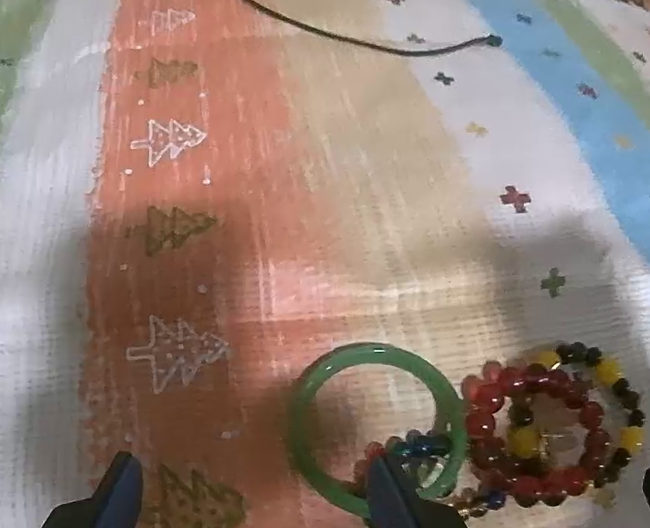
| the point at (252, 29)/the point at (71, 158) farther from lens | the point at (252, 29) |
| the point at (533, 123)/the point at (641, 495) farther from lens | the point at (533, 123) |
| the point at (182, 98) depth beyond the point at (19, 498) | 12.9 cm |
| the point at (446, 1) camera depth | 38.9 cm |
